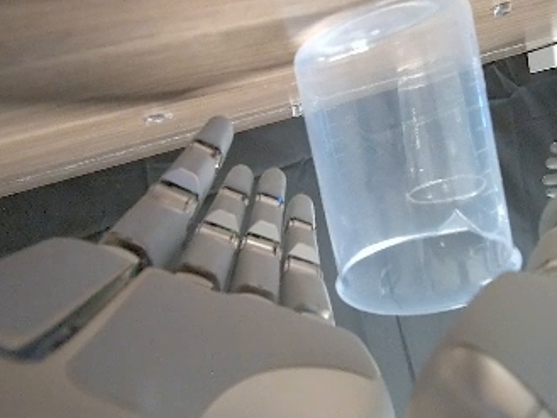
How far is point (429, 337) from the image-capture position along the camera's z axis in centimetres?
87.0

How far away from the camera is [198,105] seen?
229 mm

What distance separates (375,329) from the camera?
835 mm

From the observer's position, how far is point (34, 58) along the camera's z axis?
91 mm

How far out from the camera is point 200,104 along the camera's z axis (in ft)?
0.73

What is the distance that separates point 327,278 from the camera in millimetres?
797

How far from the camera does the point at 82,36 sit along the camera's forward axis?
0.09 m

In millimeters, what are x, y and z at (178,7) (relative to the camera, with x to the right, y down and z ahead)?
(-21, -40, 83)

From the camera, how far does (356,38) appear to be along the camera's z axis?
4.65 inches

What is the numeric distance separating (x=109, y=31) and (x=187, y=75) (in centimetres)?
6.4

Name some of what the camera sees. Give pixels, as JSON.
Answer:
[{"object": "measuring cup", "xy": [408, 146]}]

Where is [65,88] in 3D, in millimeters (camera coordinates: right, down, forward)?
(-66, -35, 122)

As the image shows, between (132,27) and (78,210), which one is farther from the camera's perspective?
(78,210)

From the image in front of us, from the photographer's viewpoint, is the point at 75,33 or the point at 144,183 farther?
the point at 144,183

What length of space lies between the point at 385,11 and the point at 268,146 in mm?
624

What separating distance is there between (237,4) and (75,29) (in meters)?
0.04

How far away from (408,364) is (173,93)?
866 mm

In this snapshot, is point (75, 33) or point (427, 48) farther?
point (427, 48)
